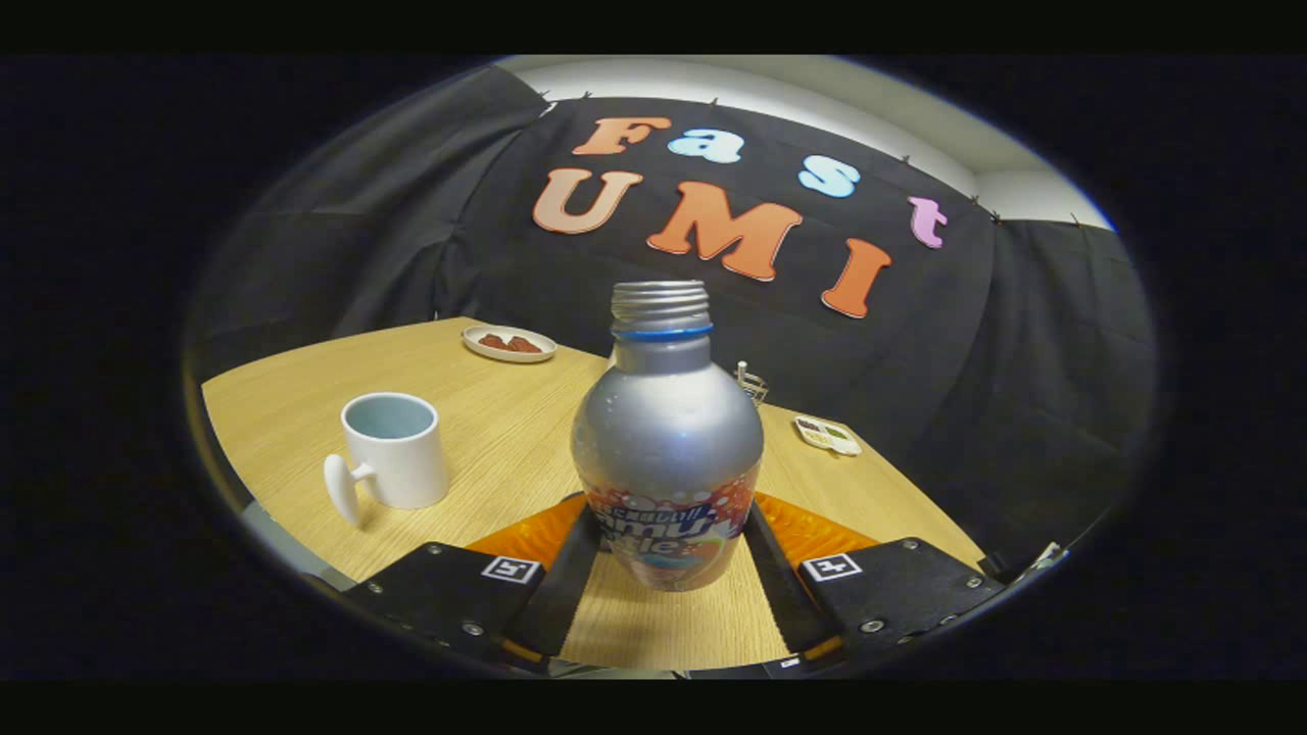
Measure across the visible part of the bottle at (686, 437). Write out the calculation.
Physical span: about 6.3 cm
Endpoints: (577, 411), (762, 456)
Span in pixels = sqrt((762 - 577)^2 + (456 - 411)^2) = 190 px
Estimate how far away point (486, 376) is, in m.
0.527
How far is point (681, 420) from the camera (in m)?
0.091
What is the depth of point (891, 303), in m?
0.747
